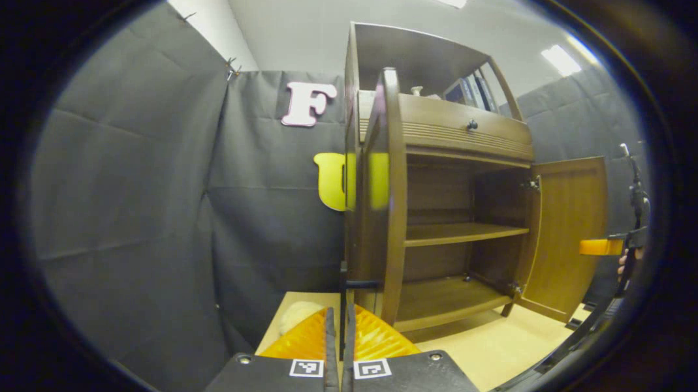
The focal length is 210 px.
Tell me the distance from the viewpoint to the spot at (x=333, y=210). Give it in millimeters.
298 mm
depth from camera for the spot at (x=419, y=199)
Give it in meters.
0.262 m
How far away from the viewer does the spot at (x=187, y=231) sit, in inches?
7.8 in
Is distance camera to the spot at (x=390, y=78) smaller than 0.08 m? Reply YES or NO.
NO
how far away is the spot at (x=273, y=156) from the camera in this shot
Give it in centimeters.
29.8 cm
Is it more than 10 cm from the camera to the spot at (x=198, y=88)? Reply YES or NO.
YES
